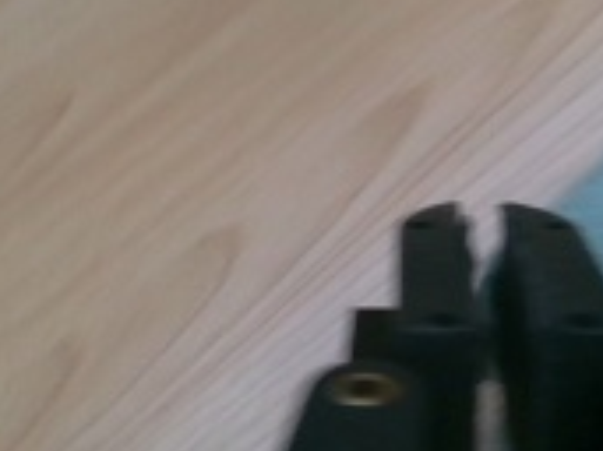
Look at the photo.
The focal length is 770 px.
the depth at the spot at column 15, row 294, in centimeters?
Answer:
Approx. 18.3 centimeters.
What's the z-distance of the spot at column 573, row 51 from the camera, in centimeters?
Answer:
Approx. 15.3 centimeters.
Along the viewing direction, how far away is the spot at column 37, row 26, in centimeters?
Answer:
Approx. 21.6 centimeters.
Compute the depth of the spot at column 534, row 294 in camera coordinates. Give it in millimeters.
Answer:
Approx. 82 millimeters.
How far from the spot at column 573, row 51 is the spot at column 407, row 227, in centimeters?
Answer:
Approx. 7.4 centimeters.
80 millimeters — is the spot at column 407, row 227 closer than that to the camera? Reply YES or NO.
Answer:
NO.
